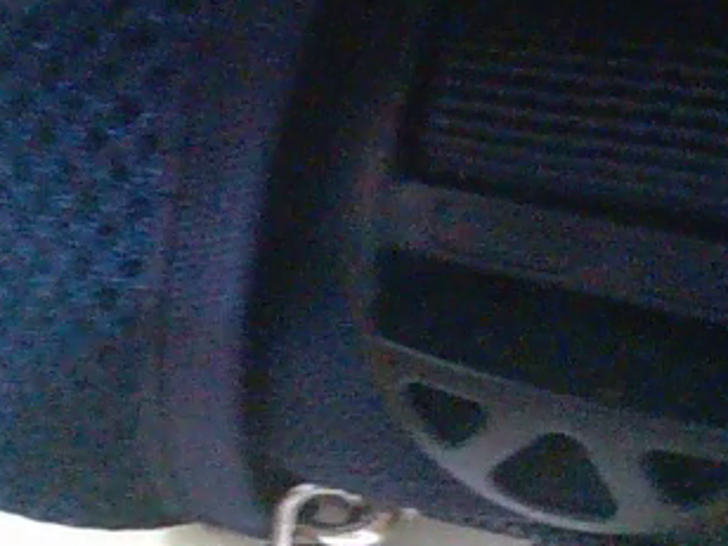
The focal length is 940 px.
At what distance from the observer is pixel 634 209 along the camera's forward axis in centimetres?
5.6

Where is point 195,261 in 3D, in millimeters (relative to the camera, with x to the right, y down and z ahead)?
(-12, -1, 68)

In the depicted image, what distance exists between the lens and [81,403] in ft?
0.250

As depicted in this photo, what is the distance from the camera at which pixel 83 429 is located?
7.8cm

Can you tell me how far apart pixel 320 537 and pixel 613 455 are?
0.136 feet

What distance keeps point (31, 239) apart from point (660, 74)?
0.154 feet

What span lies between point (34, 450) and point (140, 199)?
2.7cm

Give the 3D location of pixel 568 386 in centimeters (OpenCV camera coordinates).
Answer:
(1.3, 0.7, 5.9)

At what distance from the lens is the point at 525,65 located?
0.057m

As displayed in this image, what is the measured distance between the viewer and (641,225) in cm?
5.7

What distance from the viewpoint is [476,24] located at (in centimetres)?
5.8

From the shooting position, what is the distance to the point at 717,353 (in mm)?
58

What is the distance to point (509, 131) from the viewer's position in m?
0.058
